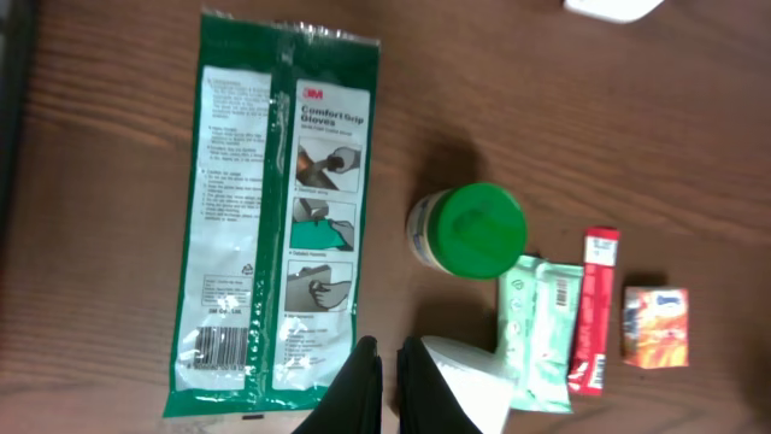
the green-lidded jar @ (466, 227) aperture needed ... 6.2 centimeters.
